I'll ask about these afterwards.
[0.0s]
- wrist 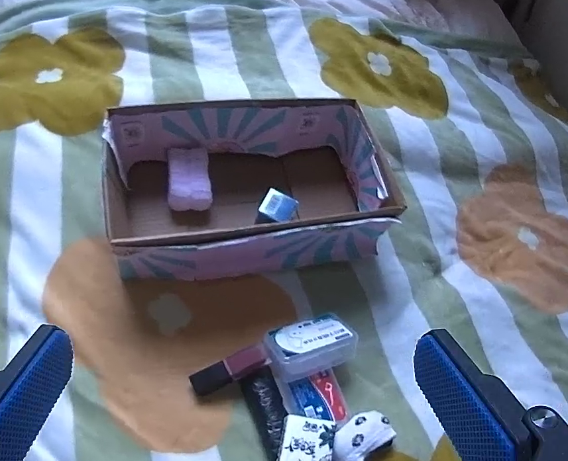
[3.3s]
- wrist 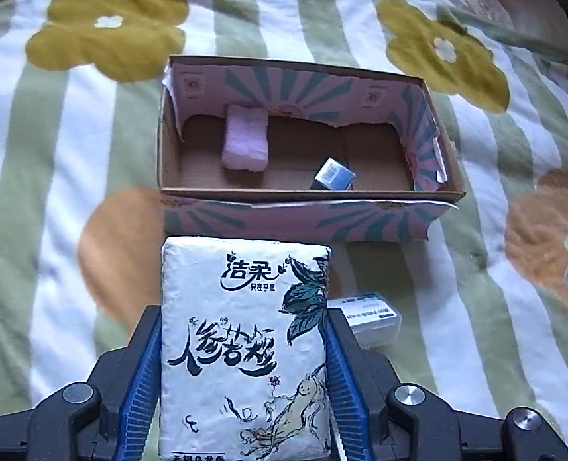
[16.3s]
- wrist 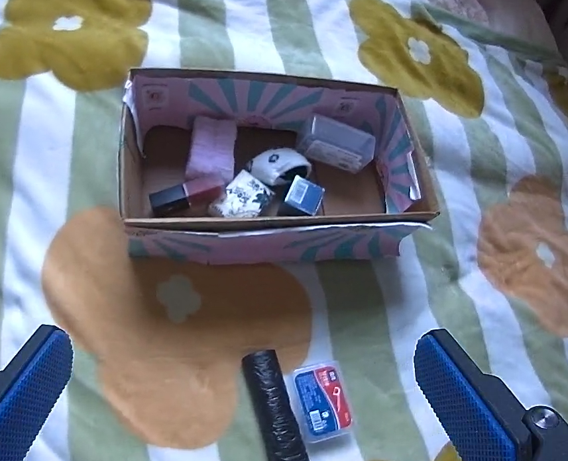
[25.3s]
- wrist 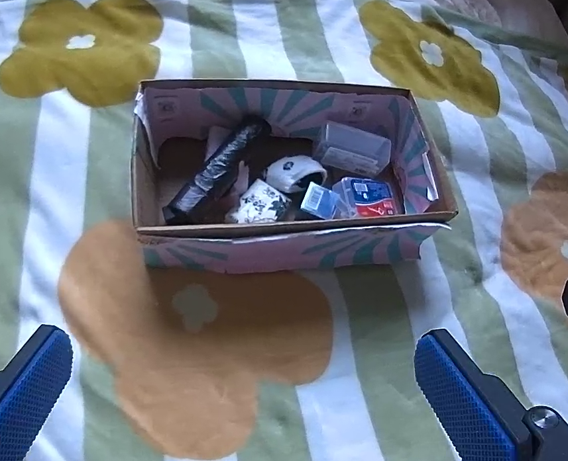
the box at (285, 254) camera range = 41.1 cm
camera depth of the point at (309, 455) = 34.5 cm
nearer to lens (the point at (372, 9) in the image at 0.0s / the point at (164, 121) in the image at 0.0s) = The point at (164, 121) in the image at 0.0s
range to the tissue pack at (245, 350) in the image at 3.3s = 10.2 cm
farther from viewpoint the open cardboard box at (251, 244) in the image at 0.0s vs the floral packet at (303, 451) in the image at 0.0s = The open cardboard box
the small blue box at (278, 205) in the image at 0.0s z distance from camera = 49.0 cm
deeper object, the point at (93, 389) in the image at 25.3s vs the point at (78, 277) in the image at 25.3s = The point at (78, 277) in the image at 25.3s
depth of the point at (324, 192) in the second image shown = 37.8 cm
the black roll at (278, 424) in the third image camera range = 35.8 cm
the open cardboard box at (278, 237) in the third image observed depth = 39.7 cm
